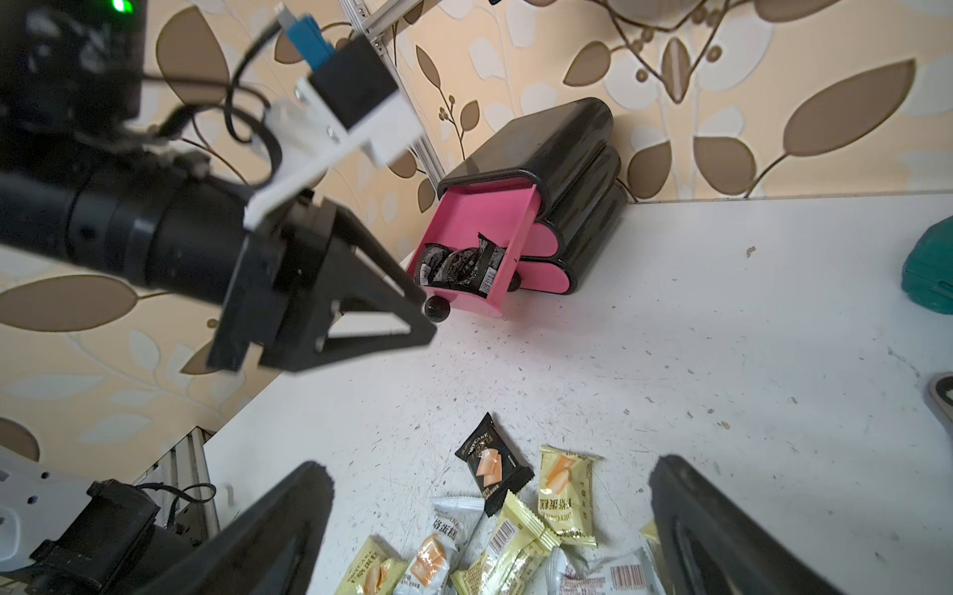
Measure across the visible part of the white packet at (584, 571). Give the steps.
True size ~ 7.4 cm
Endpoints: (545, 571), (653, 571)
Size in the image = 653 - 545 = 108 px
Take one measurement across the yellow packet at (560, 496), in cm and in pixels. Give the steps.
True size ~ 4.4 cm
Endpoints: (538, 497), (591, 495)
Size in the image = sqrt((591 - 538)**2 + (497 - 495)**2) = 53 px
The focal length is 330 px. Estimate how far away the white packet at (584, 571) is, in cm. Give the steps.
Depth = focal length * true size / size in the image = 330 * 7.4 / 108 = 22.6 cm
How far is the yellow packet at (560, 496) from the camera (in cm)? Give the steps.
Depth = focal length * true size / size in the image = 330 * 4.4 / 53 = 27.4 cm
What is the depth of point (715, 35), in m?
0.394
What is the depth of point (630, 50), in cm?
46.5
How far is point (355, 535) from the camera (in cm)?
34.8
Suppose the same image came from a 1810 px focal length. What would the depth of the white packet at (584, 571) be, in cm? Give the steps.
Depth = focal length * true size / size in the image = 1810 * 7.4 / 108 = 124.0 cm
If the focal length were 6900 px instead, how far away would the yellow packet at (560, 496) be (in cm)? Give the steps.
Depth = focal length * true size / size in the image = 6900 * 4.4 / 53 = 572.8 cm
